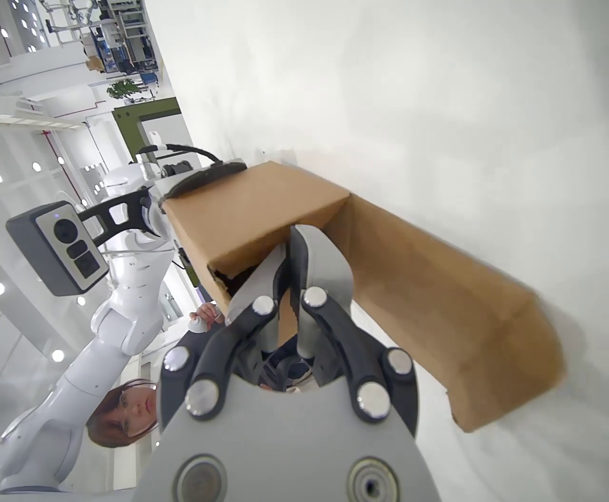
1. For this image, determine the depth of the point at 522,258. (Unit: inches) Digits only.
2.4
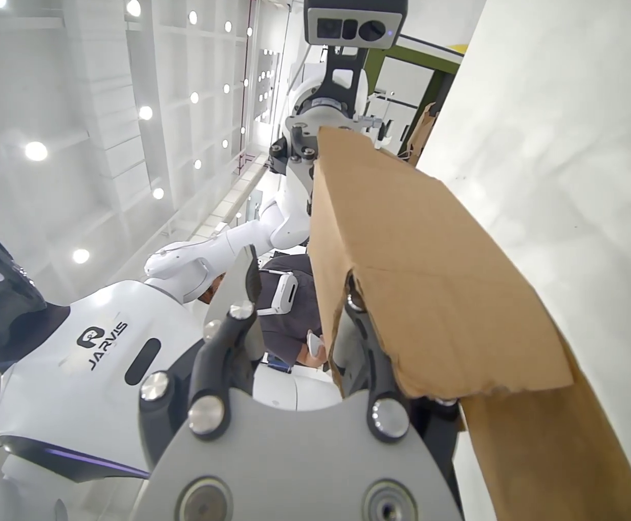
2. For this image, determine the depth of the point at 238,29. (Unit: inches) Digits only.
216.9
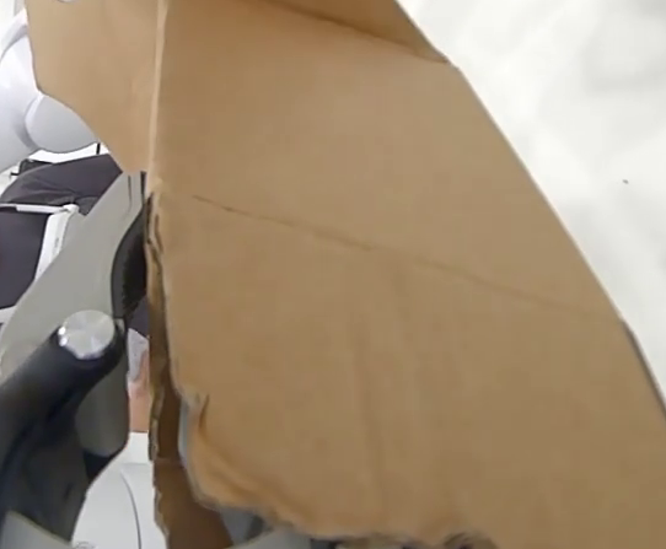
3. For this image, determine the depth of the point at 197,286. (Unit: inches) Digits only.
2.9
